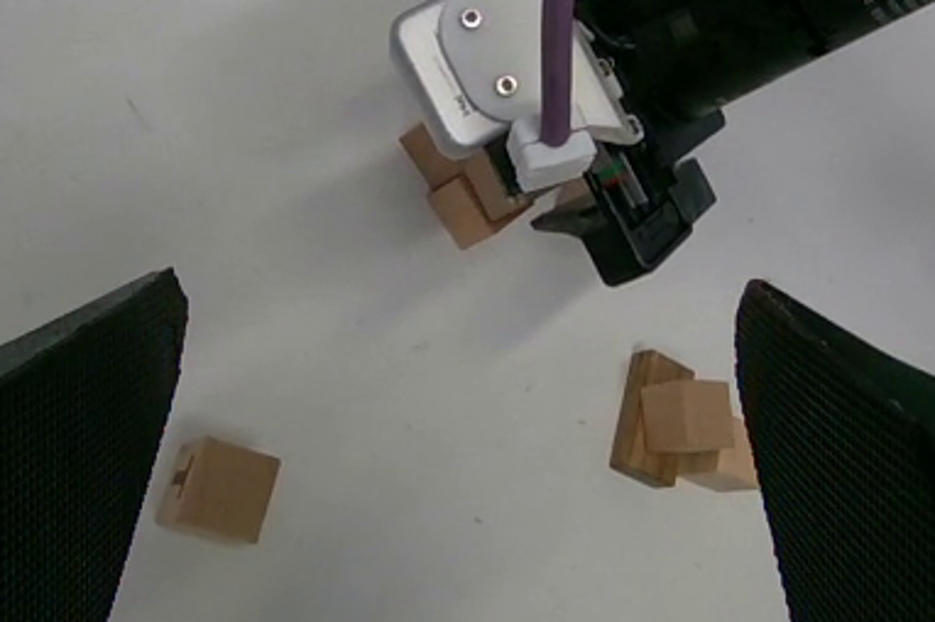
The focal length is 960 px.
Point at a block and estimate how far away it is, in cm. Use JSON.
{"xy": [219, 490], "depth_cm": 32.9}
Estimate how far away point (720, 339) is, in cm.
51.4
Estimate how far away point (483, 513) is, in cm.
40.9
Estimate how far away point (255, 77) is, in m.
0.41
